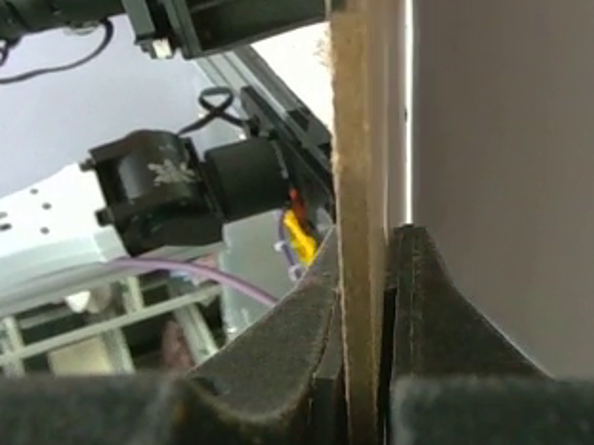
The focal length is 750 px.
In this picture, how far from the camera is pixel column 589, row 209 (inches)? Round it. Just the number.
11

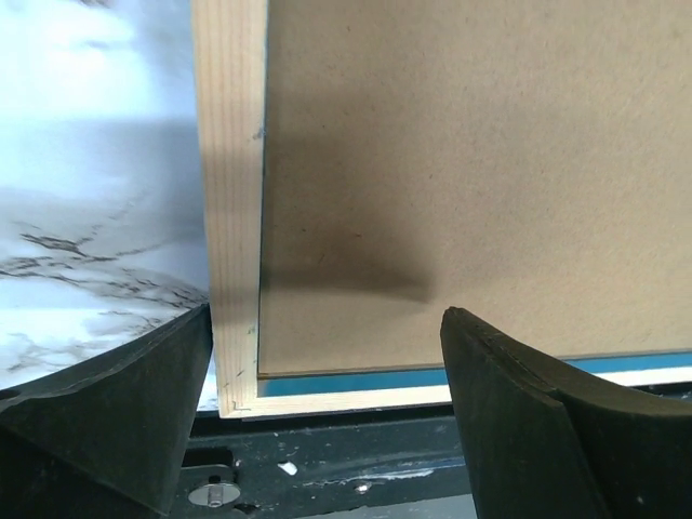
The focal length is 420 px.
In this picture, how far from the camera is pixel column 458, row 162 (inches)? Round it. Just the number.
5

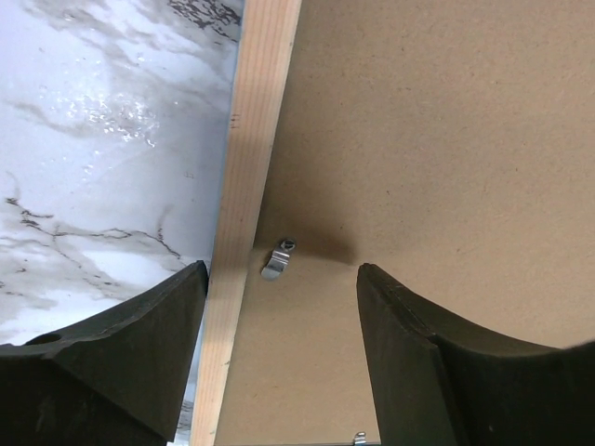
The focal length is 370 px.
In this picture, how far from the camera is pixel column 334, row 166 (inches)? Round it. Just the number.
5

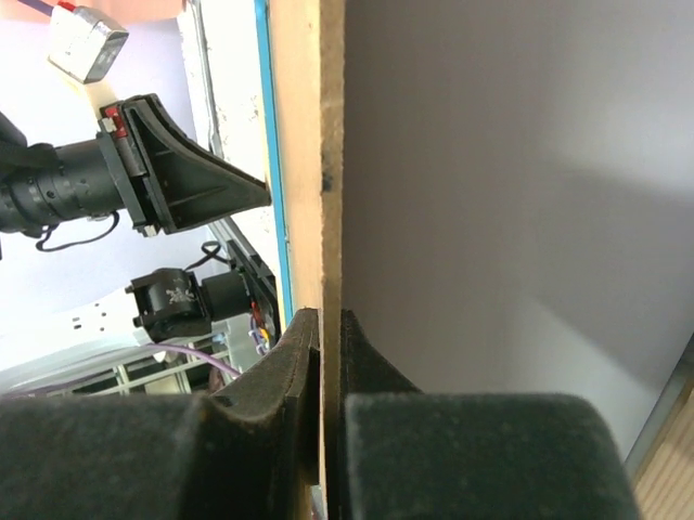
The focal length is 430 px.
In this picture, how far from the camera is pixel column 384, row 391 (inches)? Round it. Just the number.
3

